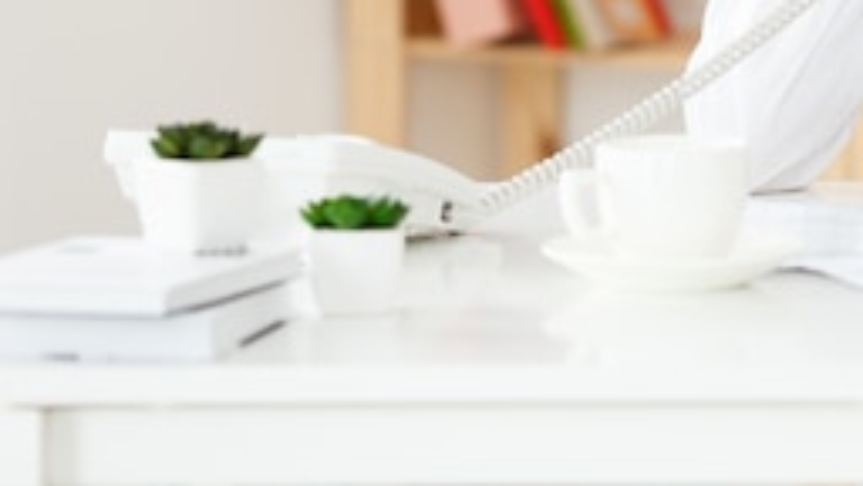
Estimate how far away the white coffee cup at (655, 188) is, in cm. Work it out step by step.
Edge pixels: (560, 193), (749, 193)
True size ~ 10.8 cm
Apparent size = 749 - 560 = 189 px
Focal length ~ 6100 px
Distance = focal length * true size / apparent size = 6100 * 10.8 / 189 = 348.6 cm
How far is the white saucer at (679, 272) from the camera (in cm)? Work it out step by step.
Edge pixels: (545, 257), (789, 255)
True size ~ 13.9 cm
Apparent size = sqrt((789 - 545)**2 + (257 - 255)**2) = 244 px
Distance = focal length * true size / apparent size = 6100 * 13.9 / 244 = 347.5 cm
